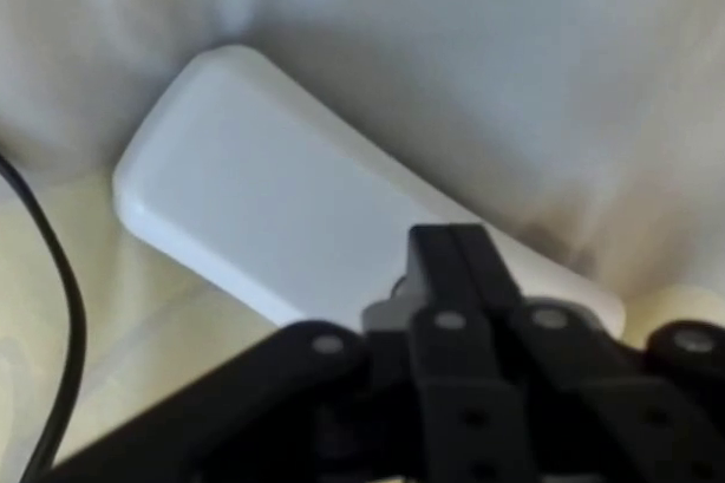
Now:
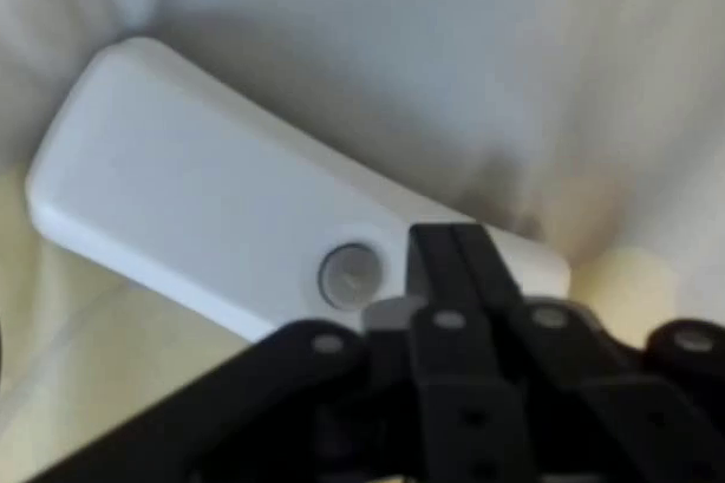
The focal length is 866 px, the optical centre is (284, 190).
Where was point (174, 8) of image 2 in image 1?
[272, 19]
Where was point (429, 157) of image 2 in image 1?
[500, 184]
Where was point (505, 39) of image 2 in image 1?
[587, 76]
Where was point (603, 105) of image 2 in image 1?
[674, 145]
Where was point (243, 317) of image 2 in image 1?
hidden
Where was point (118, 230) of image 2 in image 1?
[205, 236]
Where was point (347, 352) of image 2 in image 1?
on the gripper
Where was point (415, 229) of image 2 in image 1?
on the gripper
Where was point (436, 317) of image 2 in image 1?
on the gripper
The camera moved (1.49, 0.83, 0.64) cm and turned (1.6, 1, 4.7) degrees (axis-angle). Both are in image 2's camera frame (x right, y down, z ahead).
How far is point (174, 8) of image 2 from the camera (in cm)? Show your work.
Match in image 1: (272, 19)
Lens distortion: small
Corrected for the turn = (272, 19) rotated by (-1.6, -1, -4.7) degrees = (244, 46)
Disparity in x = 244 - 174 = 70 px
Pixels from centre = 244 - 284 = -40 px
Depth = (focal length * move right - pixels from centre * move ahead) / disparity = (866 * 1.49 - (-40) * 0.64) / 70 = (1290.34 - (-25.6)) / 70 = 1315.94 / 70 = 18.8 cm
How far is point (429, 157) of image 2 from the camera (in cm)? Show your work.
Match in image 1: (500, 184)
Lens distortion: small
Corrected for the turn = (500, 184) rotated by (-1.6, -1, -4.7) degrees = (484, 191)
Disparity in x = 484 - 429 = 55 px
Pixels from centre = 484 - 284 = 200 px
Depth = (focal length * move right - pixels from centre * move ahead) / disparity = (866 * 1.49 - 200 * 0.64) / 55 = (1290.34 - 128) / 55 = 1162.34 / 55 = 21.1 cm
